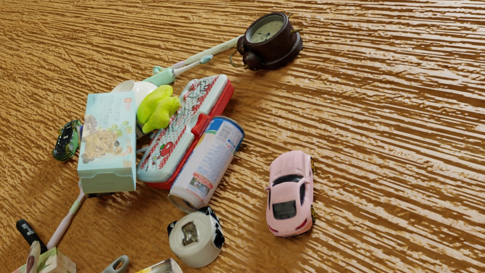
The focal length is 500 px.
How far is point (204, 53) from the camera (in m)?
0.892
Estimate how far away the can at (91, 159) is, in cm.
79.7
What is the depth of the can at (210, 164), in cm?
67.9
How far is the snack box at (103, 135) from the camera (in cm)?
73.6
